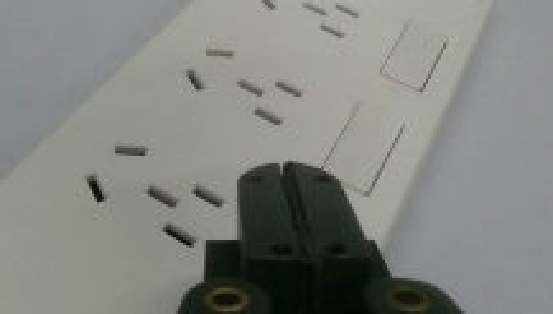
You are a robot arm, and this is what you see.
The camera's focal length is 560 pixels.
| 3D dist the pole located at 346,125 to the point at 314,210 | not in the image |
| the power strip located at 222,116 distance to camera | 151 mm |
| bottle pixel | not in this picture |
